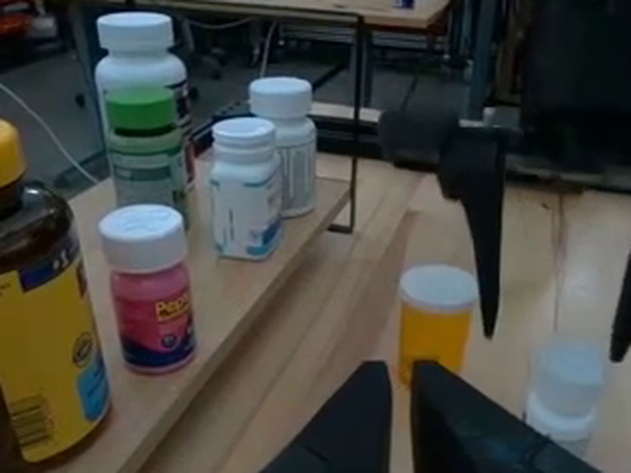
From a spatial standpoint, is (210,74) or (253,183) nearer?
(253,183)

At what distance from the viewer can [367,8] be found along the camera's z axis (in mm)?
1887

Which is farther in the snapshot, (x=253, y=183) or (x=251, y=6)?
(x=251, y=6)

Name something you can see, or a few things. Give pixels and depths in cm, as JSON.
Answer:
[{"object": "small white bottle", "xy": [568, 392], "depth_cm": 29.1}]

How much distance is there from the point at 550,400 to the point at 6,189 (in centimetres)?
25.0

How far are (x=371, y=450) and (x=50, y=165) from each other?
290.6 cm

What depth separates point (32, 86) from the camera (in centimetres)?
372.3

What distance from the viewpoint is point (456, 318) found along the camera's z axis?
34.9 cm

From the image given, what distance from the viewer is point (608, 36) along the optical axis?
0.23 metres

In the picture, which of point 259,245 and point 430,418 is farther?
point 259,245

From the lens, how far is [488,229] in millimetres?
284

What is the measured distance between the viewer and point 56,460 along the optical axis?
274 mm

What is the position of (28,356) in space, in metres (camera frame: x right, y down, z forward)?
(-0.108, 0.046, 0.245)

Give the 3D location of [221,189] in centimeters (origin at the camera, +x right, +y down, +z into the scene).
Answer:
(-5.8, -2.8, 41.1)

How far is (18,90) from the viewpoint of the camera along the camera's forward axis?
11.953 ft

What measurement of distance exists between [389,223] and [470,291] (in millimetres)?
234

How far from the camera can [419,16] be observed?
1.83 metres

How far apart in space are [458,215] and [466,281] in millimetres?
245
